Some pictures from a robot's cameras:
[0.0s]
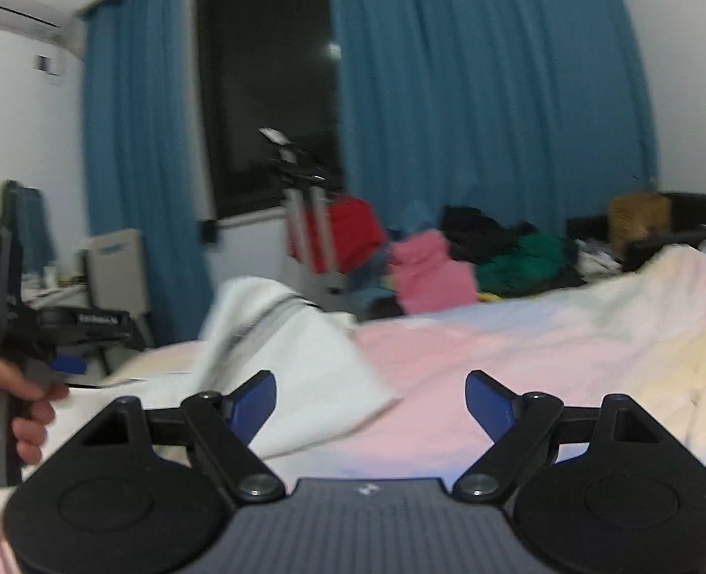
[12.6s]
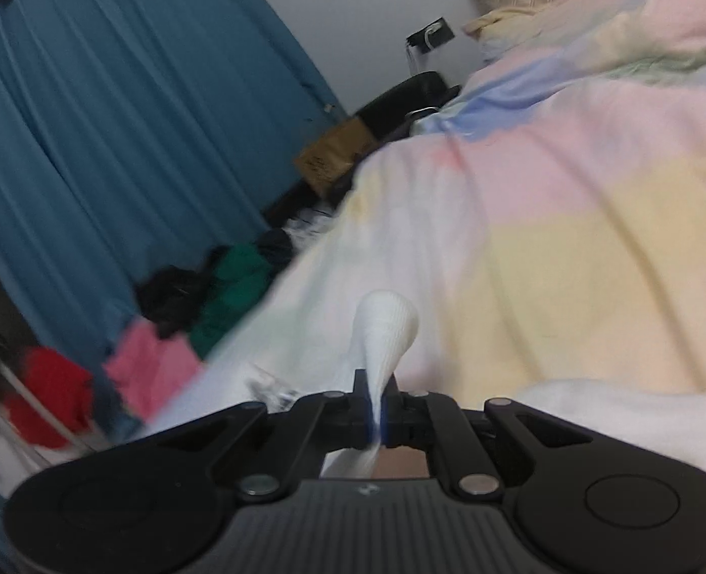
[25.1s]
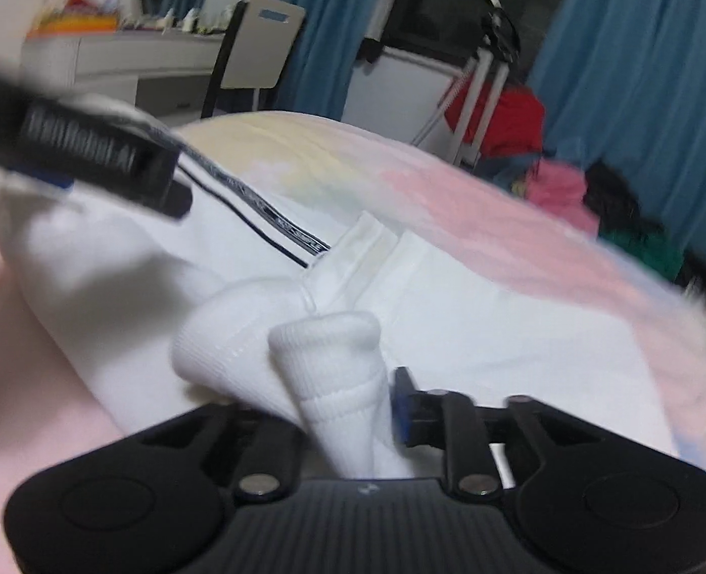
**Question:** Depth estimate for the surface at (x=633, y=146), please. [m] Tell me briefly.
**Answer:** 1.22 metres, roughly.

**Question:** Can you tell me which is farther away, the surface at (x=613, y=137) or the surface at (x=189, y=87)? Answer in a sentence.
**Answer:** The surface at (x=189, y=87) is more distant.

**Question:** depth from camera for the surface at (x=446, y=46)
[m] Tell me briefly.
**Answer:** Depth: 1.64 metres.

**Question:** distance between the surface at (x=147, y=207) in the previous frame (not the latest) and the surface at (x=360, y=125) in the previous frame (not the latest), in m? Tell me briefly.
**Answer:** Approximately 0.87 metres.

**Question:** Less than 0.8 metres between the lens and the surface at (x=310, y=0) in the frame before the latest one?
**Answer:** no

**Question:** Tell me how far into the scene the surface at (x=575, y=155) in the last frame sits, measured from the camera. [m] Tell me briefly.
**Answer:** 1.33 metres.

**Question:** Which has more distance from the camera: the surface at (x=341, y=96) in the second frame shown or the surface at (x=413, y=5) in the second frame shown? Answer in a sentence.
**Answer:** The surface at (x=341, y=96) in the second frame shown sits farther back.

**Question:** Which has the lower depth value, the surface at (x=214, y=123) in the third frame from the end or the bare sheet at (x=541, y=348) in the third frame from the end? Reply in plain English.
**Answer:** The bare sheet at (x=541, y=348) in the third frame from the end, I think.

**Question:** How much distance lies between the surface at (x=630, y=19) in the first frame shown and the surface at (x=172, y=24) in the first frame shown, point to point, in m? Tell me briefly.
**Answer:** Roughly 2.61 metres in a straight line.

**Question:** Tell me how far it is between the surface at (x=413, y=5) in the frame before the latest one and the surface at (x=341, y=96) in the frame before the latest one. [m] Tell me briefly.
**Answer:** About 0.59 metres.

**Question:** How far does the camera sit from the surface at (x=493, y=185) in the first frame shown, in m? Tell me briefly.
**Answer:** Looks like 1.59 metres.

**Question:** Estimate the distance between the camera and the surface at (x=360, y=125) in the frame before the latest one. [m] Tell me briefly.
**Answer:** Around 1.30 metres.

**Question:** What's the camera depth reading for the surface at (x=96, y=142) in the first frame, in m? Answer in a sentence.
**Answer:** Its depth is about 1.96 metres.

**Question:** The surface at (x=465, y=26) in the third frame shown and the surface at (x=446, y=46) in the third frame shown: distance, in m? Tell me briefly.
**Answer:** 0.16 metres

